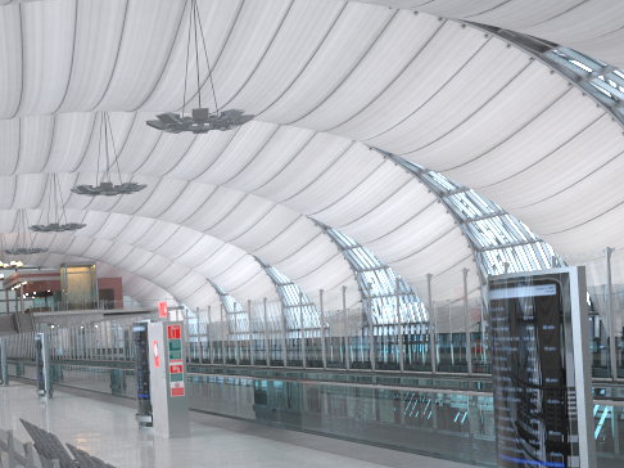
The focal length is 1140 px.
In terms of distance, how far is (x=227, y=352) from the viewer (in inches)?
940

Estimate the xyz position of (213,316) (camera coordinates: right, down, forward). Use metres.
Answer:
(-2.15, 1.81, 24.79)

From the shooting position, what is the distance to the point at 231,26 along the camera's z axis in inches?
1791

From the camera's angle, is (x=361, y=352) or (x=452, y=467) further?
(x=361, y=352)

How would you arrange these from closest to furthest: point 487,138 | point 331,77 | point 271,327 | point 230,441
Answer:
1. point 230,441
2. point 271,327
3. point 331,77
4. point 487,138

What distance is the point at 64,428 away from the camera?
2036 centimetres

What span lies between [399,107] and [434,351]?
122 ft

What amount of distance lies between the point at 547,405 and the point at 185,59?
40629mm

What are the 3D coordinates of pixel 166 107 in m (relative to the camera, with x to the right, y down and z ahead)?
(-6.63, -5.72, 52.02)

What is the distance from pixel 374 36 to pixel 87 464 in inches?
1634

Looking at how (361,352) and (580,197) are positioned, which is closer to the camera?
(361,352)

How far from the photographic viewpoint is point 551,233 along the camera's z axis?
190 feet

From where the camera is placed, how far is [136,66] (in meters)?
46.6

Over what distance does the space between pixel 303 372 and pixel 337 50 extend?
100 ft

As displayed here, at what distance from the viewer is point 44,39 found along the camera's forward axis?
43342 millimetres

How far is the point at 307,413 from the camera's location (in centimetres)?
1524

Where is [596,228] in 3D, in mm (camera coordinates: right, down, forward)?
(13474, -201, 55835)

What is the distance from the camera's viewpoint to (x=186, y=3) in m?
43.8

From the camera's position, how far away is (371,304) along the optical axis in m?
16.9

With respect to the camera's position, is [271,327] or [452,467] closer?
[452,467]

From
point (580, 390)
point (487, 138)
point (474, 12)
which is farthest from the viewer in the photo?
point (487, 138)

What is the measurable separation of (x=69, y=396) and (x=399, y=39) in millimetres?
22410

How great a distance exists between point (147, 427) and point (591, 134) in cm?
3712
